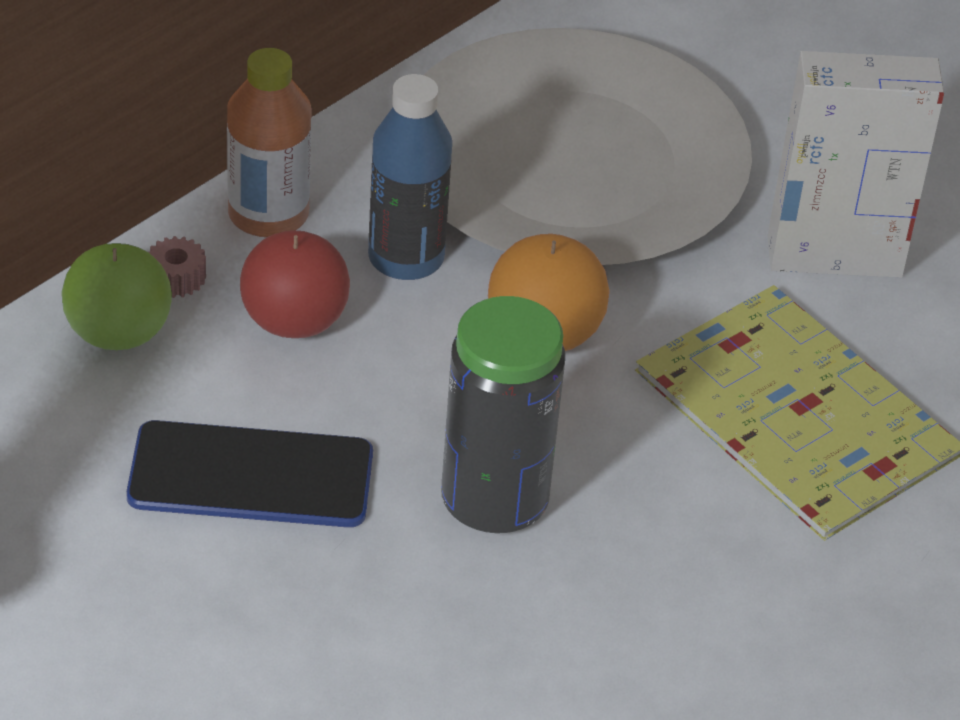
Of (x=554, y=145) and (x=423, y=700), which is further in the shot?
(x=554, y=145)

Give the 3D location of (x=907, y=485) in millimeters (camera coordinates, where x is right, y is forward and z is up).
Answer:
(281, 1880, -82)

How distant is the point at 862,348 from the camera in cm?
196.9

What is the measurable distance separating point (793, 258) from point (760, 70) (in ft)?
0.72

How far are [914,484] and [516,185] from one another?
1.233ft

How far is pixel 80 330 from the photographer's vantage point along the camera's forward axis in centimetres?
189.5

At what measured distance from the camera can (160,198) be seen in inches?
104.59

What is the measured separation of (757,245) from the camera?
6.676ft

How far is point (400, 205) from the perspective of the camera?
1939 mm

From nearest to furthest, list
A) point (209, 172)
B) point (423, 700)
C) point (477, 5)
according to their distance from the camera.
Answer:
point (423, 700), point (209, 172), point (477, 5)

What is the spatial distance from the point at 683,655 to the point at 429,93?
16.25 inches

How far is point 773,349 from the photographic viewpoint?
1.95 m

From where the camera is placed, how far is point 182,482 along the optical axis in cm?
183.6

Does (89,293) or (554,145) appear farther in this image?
(554,145)

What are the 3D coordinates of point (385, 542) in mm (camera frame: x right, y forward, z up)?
(-60, 1822, -116)

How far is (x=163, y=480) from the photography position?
1.84 metres

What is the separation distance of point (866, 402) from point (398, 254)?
335mm

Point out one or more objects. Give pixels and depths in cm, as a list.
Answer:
- plate (588, 143): 209.4 cm
- book (799, 411): 191.1 cm
